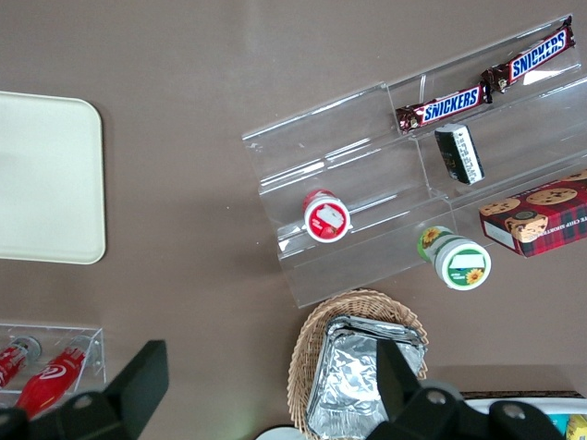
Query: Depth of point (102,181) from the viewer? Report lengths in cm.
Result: 56.8
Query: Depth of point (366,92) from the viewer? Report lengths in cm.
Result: 53.6
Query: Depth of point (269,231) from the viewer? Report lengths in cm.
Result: 59.2
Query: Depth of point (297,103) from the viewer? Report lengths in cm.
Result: 53.9
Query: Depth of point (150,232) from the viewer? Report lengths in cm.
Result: 59.0
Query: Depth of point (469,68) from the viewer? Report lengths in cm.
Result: 53.2
